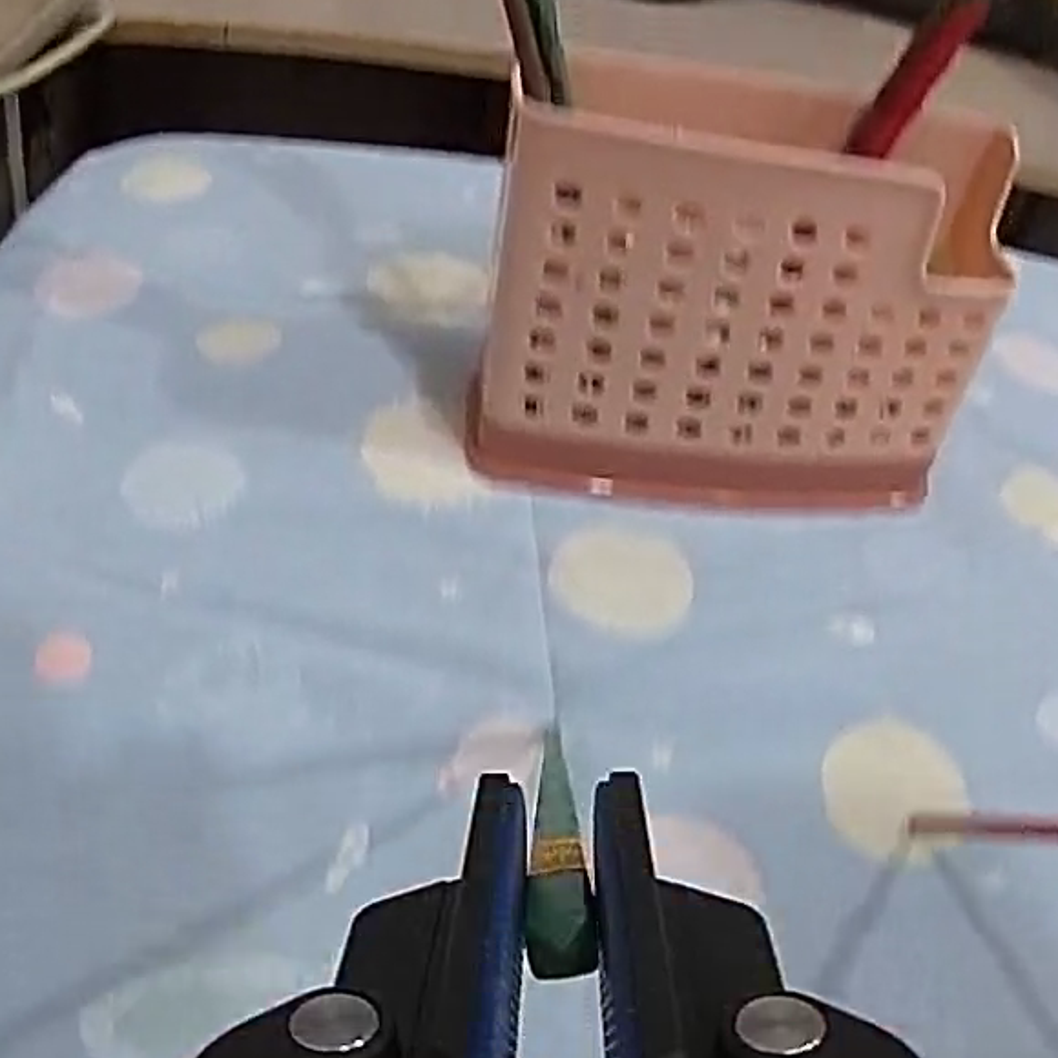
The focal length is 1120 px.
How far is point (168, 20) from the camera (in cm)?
58.9
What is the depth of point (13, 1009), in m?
0.25
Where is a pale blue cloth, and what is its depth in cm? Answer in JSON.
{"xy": [165, 641], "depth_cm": 33.7}
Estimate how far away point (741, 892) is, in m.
0.31
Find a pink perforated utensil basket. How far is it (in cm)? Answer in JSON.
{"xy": [732, 312], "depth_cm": 36.3}
